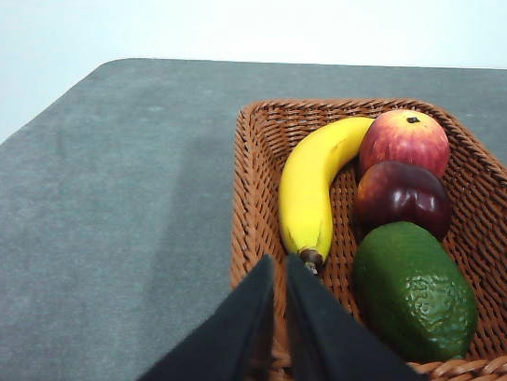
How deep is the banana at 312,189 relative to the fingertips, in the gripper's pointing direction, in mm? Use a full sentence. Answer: In the gripper's forward direction, the gap from the tips to the banana at 312,189 measures 168 millimeters.
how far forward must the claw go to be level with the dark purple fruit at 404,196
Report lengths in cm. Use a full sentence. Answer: For the fingertips to be even with the dark purple fruit at 404,196, the arm must advance 14.9 centimeters.
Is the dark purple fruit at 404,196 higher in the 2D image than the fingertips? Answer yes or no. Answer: Yes.
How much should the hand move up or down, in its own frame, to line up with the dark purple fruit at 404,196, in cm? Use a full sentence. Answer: For the arm to point straight at the dark purple fruit at 404,196, its up/down shift in the gripper's own frame is 4.6 centimeters down.
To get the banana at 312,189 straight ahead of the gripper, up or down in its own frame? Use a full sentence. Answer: For pointing at the banana at 312,189, the required vertical shift in the gripper frame is down.
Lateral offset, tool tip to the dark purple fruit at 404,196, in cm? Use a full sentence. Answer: Measured left/right from the fingertips, the dark purple fruit at 404,196 sits 8.1 centimeters right.
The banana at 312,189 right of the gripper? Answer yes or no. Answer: yes
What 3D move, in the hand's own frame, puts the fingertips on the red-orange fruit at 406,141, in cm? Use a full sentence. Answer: Measured from the fingertips in the gripper's frame, the red-orange fruit at 406,141 lies 9.6 centimeters right, 2.6 centimeters down and 20.5 centimeters forward.
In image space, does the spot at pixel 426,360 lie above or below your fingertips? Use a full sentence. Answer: The spot at pixel 426,360 appears below the fingertips in the frame.
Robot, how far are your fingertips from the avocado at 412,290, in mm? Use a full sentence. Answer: The gap between the jaw tips and the avocado at 412,290 is about 117 millimeters.
